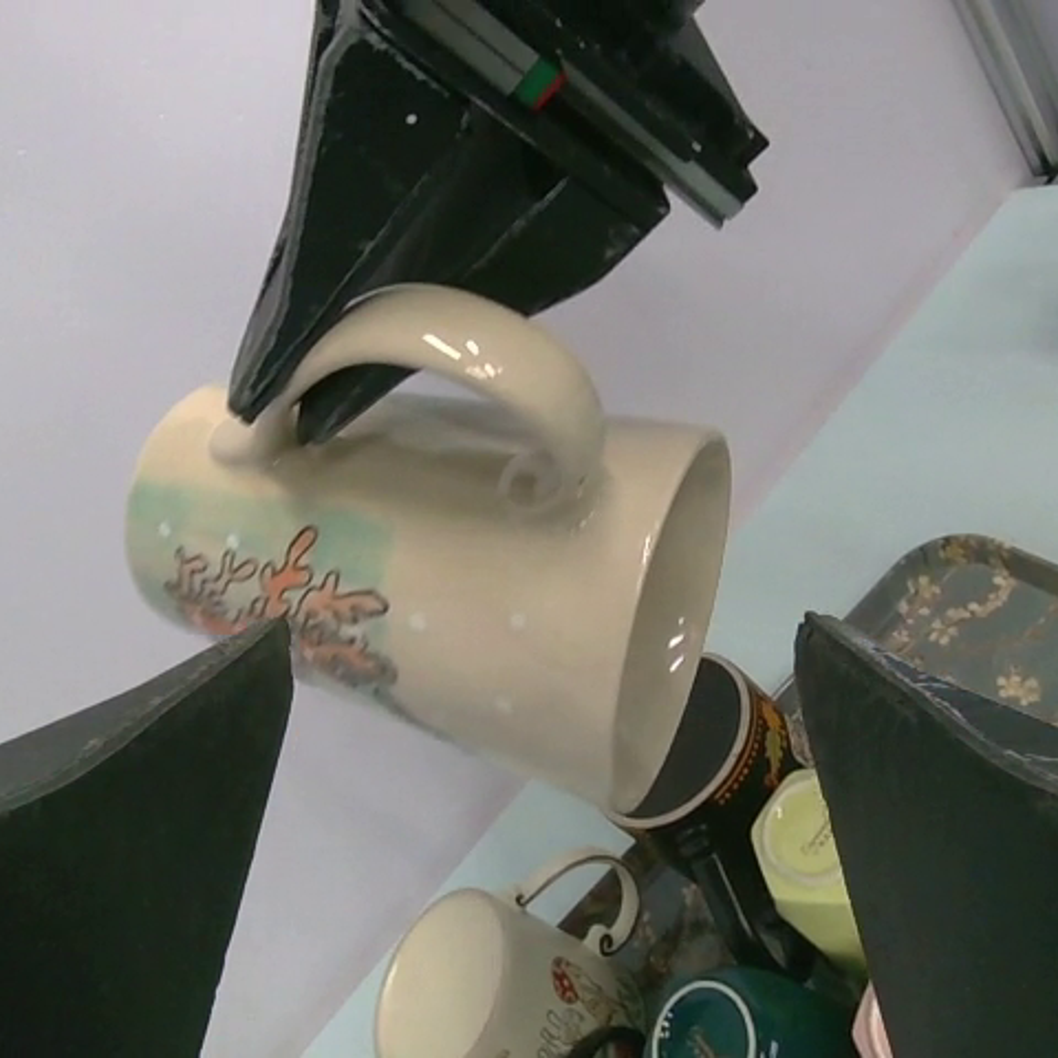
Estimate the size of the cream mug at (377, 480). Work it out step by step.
True size ~ 14.6 cm
Opposite edges: (187, 397), (706, 625)
Apparent size = sqrt((706 - 187)**2 + (625 - 397)**2) = 567 px
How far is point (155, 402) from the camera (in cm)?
50.9
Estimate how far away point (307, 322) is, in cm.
15.9
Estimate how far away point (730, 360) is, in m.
0.665
